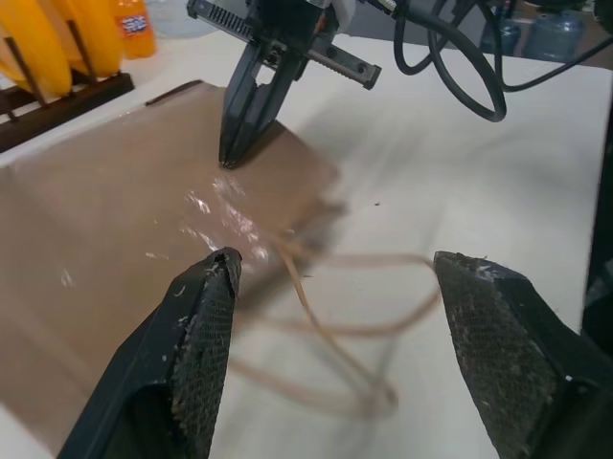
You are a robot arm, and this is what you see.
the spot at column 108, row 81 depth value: 0.484 m
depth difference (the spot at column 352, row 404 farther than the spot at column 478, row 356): 0.112 m
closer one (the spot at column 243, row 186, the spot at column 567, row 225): The spot at column 243, row 186
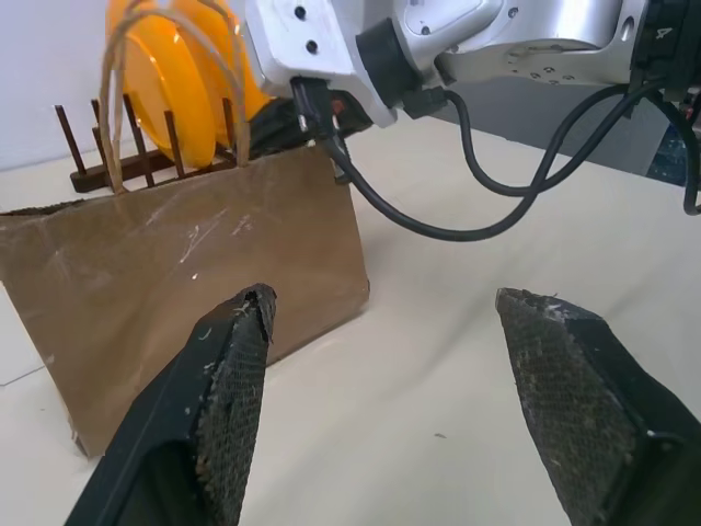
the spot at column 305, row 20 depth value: 0.190 m
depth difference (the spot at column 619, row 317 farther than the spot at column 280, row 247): 0.062 m
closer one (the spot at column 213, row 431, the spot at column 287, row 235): The spot at column 213, row 431
